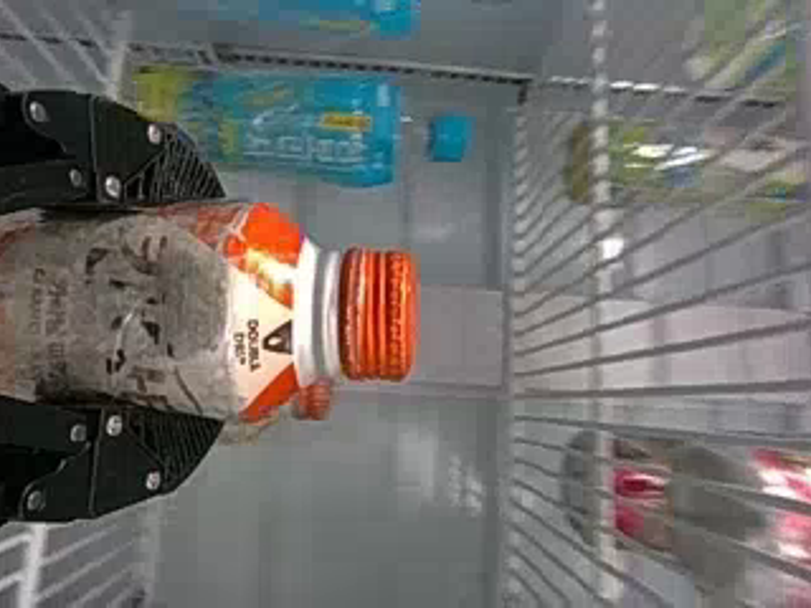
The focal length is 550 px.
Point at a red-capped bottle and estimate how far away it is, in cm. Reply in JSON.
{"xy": [178, 310], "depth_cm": 14.0}
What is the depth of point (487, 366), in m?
0.467
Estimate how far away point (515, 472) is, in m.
0.449
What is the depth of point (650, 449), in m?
0.316
